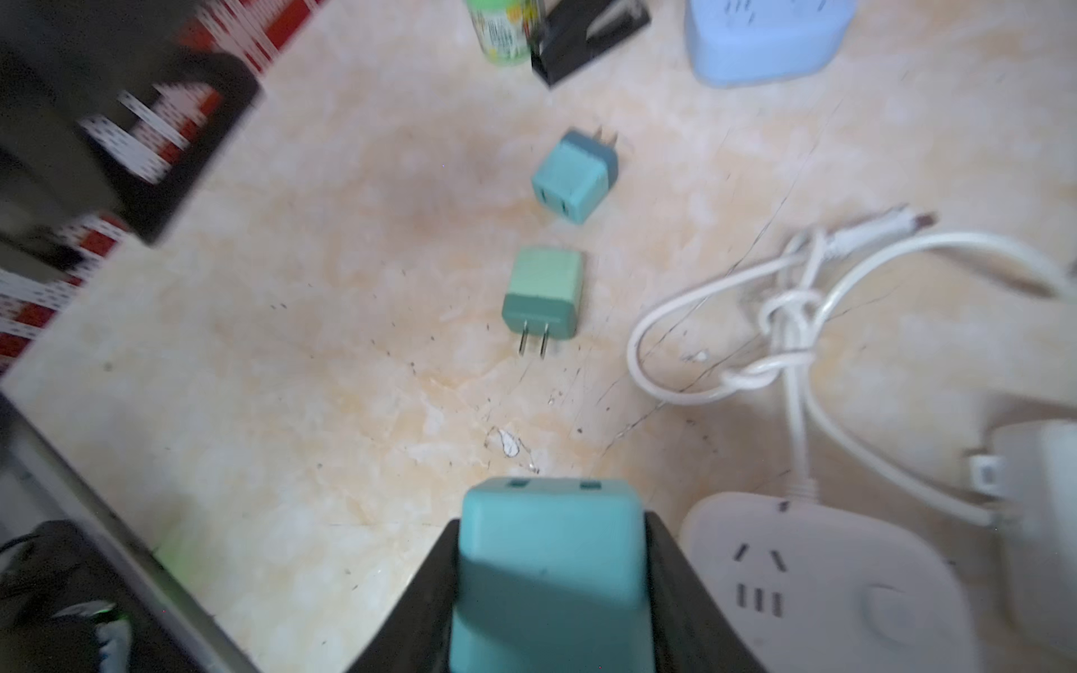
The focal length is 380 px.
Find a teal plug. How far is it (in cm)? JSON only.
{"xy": [574, 178], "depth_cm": 24.0}
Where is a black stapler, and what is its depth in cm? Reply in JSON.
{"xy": [585, 26], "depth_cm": 28.5}
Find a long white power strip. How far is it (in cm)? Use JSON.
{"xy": [869, 608], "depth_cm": 14.0}
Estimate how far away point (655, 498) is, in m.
0.193
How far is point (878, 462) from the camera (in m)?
0.172
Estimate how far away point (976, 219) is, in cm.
20.9
